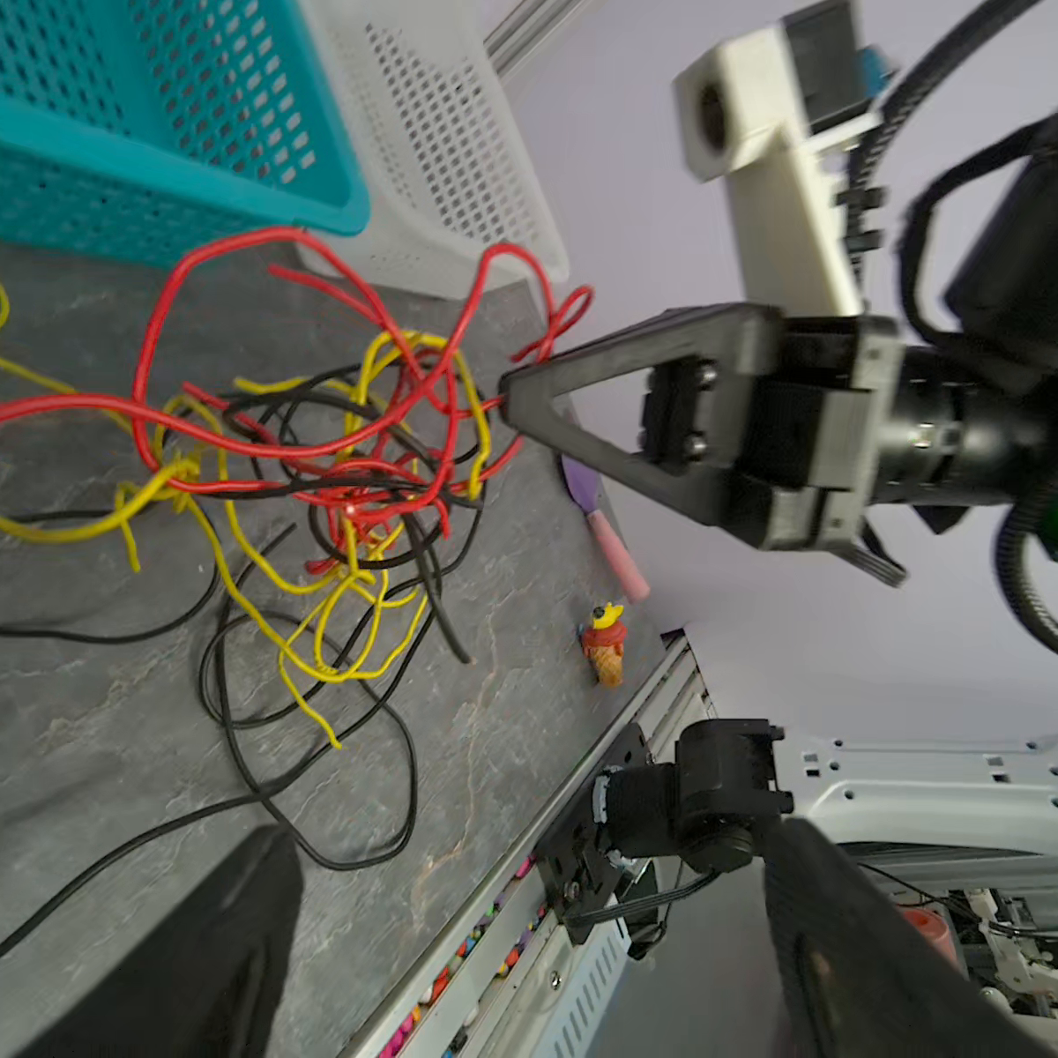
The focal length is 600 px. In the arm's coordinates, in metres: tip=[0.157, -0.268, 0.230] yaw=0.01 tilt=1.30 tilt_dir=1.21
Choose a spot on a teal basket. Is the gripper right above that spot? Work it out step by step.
Teal basket: at (91, 100)
Going straight down, the gripper lands at: (8, 947)
Gap right in the picture ≈ -0.123 m (measured parallel to the ground, though from here the point appears right of the landing spot)
Gap up in the picture ≈ 0.348 m
Picture right, in the arm's axes = (cos(yaw), sin(yaw)) = (cos(0.01), sin(0.01)) = (1.000, 0.010)
Picture up, in the arm's axes = (-sin(yaw), cos(yaw)) = (-0.010, 1.000)
Move = gap right · picture right + gap up · picture up = -0.123 · (1.000, 0.010) + 0.348 · (-0.010, 1.000) = (-0.126, 0.347) m
Goal = tip + move = (0.157, -0.268) + (-0.126, 0.347) = (0.031, 0.079) m
Length of the move = √((-0.126)² + 0.347²) = 0.369 m
Lined up (within 0.02 m)? 0.369 ≥ 0.02, so no
